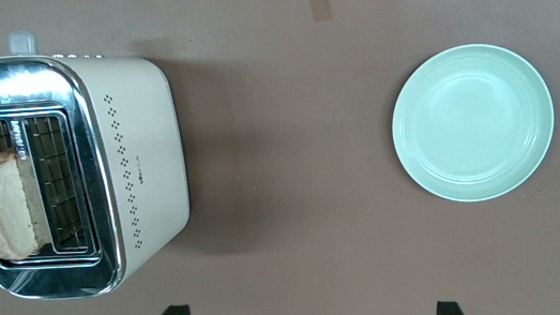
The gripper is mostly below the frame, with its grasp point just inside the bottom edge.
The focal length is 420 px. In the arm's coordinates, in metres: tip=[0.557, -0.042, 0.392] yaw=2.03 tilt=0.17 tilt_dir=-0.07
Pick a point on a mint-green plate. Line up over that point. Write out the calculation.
Mint-green plate: pixel (473, 110)
Spot straight below the gripper: (360, 131)
Error right in the image: about 0.145 m
Error up in the image: about 0.027 m
Image right, in the arm's axes = (cos(yaw), sin(yaw)) = (cos(2.03), sin(2.03)) = (-0.443, 0.896)
Image up, in the arm's axes = (-sin(yaw), cos(yaw)) = (-0.896, -0.443)
Move = error right * image right + error up * image up = 0.145 * (-0.443, 0.896) + 0.027 * (-0.896, -0.443) = (-0.088, 0.118) m
Target = tip + move = (0.557, -0.042) + (-0.088, 0.118) = (0.469, 0.076) m
Length of the move = sqrt((-0.088)^2 + 0.118^2) = 0.147 m
Lined up before moving (within 0.02 m)? 0.147 >= 0.02, so no
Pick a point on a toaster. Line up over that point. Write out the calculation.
Toaster: pixel (90, 169)
Spot straight below the gripper: (360, 131)
Error right in the image: about -0.252 m
Error up in the image: about -0.002 m
Image right, in the arm's axes = (cos(yaw), sin(yaw)) = (cos(2.03), sin(2.03)) = (-0.443, 0.896)
Image up, in the arm's axes = (-sin(yaw), cos(yaw)) = (-0.896, -0.443)
Move = error right * image right + error up * image up = -0.252 * (-0.443, 0.896) + (-0.002) * (-0.896, -0.443) = (0.113, -0.225) m
Target = tip + move = (0.557, -0.042) + (0.113, -0.225) = (0.670, -0.267) m
Length of the move = sqrt(0.113^2 + (-0.225)^2) = 0.252 m
Lined up before moving (within 0.02 m)? 0.252 >= 0.02, so no
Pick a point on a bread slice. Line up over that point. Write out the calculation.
Bread slice: pixel (24, 231)
Spot straight below the gripper: (360, 131)
Error right in the image: about -0.319 m
Error up in the image: about -0.060 m
Image right, in the arm's axes = (cos(yaw), sin(yaw)) = (cos(2.03), sin(2.03)) = (-0.443, 0.896)
Image up, in the arm's axes = (-sin(yaw), cos(yaw)) = (-0.896, -0.443)
Move = error right * image right + error up * image up = -0.319 * (-0.443, 0.896) + (-0.060) * (-0.896, -0.443) = (0.195, -0.259) m
Target = tip + move = (0.557, -0.042) + (0.195, -0.259) = (0.752, -0.301) m
Length of the move = sqrt(0.195^2 + (-0.259)^2) = 0.324 m
Lined up before moving (within 0.02 m)? 0.324 >= 0.02, so no
